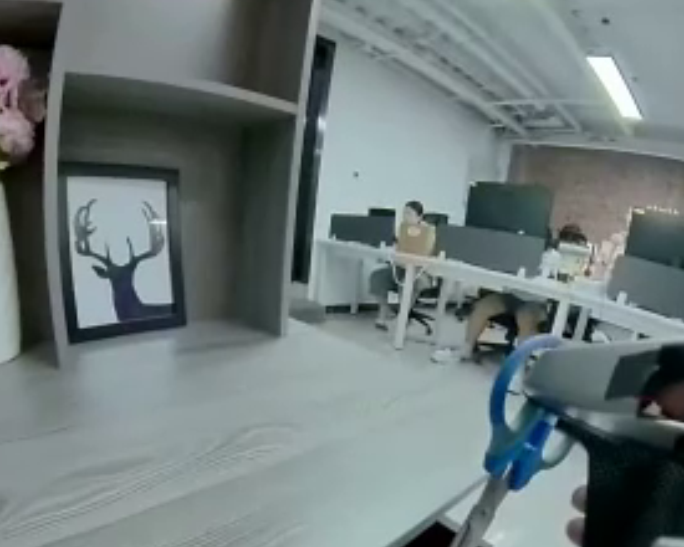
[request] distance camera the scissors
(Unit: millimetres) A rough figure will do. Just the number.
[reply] 150
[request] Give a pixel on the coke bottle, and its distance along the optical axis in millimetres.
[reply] No coke bottle in this image.
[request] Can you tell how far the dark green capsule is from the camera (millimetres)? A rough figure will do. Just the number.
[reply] Not in view.
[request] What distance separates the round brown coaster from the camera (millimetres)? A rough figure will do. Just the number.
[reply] Not in this picture.
